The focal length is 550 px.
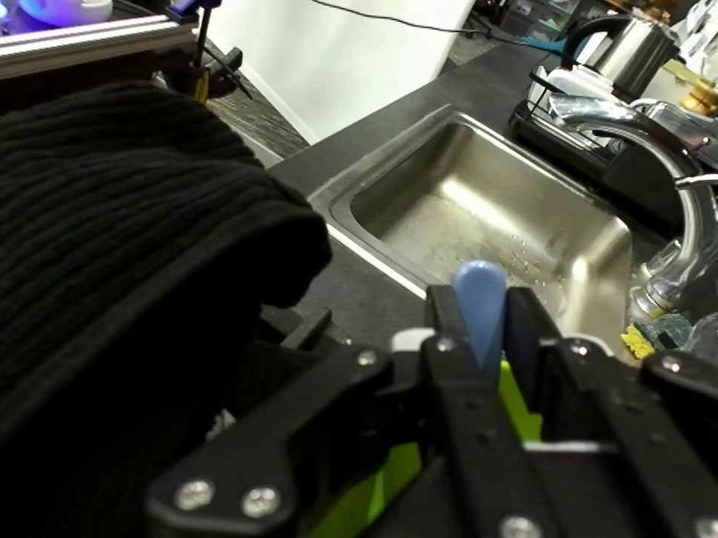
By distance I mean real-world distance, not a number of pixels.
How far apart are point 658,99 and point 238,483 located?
1.597 metres

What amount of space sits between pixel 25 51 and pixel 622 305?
0.743 meters

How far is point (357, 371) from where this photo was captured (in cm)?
11.4

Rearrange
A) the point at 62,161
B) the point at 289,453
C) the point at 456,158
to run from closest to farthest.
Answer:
the point at 289,453
the point at 62,161
the point at 456,158

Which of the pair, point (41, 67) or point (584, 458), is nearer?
point (584, 458)

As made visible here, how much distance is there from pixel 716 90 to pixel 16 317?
1.677 meters

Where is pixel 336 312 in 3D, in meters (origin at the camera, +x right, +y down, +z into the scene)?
(-0.020, 0.039, 0.492)

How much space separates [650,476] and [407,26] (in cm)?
164.3

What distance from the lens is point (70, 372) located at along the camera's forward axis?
0.140 metres

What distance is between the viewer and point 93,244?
0.156 m

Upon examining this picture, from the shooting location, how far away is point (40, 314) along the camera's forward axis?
0.145 metres

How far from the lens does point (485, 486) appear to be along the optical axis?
0.074 metres

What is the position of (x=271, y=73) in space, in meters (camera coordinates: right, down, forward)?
(-0.344, -0.771, 2.180)

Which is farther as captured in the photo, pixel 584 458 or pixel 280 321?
pixel 280 321

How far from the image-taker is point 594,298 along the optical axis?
0.868 meters

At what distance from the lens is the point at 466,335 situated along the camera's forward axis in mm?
135

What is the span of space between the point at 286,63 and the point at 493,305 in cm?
209.8

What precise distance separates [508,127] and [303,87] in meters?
1.200

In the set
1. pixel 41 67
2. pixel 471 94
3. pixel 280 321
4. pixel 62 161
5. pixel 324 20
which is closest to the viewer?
pixel 62 161

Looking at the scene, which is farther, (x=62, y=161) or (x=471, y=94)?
(x=471, y=94)

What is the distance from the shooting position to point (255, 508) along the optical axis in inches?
3.35

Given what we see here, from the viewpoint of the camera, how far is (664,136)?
2.042ft

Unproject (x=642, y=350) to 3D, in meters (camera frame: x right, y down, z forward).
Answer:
(0.321, 0.093, 0.606)
